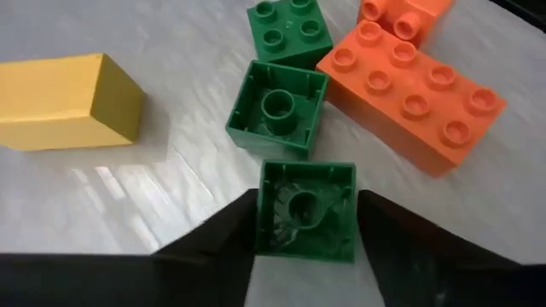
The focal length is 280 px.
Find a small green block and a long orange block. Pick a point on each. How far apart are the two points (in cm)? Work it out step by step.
Small green block: pixel (304, 211), depth ≈ 9.7 cm
Long orange block: pixel (409, 89), depth ≈ 10.0 cm
Difference in the image plane ≈ 5.8 cm
Depth difference = 10.0 - 9.7 = 0.3 cm
Total distance = √(difference in the image plane² + depth difference²) = √(5.8² + 0.3²) = 5.8 cm
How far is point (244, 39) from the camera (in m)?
0.145
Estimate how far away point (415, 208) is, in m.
0.109
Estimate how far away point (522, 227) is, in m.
0.103
